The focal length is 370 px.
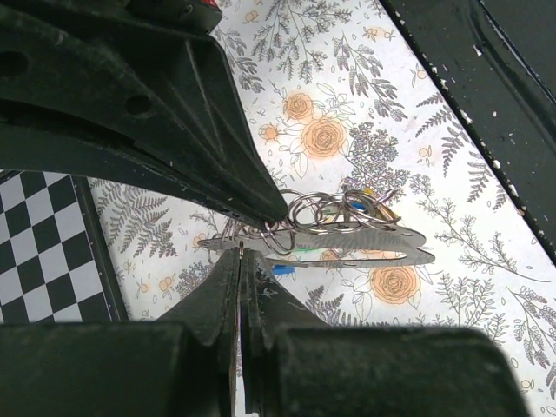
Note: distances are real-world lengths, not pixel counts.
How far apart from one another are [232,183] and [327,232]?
4.7 centimetres

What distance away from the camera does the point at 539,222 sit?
31.1 cm

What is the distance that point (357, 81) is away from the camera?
0.36m

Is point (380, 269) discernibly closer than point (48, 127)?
No

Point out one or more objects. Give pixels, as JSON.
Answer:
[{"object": "keyring", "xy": [280, 238]}]

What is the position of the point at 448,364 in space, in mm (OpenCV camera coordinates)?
(14, 13, 32)

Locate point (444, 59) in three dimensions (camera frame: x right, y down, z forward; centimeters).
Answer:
(14.8, -13.4, 34.6)

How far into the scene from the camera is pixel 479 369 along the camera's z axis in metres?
0.03

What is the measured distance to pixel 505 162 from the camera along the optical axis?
32.3cm

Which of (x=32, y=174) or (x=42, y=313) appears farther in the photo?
(x=32, y=174)

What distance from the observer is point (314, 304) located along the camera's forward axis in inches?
13.63

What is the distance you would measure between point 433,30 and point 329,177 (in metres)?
0.16

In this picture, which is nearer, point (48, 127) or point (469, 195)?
point (48, 127)

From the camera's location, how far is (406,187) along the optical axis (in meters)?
0.34

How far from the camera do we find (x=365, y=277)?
13.33 inches

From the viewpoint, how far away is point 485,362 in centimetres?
3.2

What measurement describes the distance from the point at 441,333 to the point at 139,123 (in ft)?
0.32

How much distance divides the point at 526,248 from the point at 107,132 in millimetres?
327
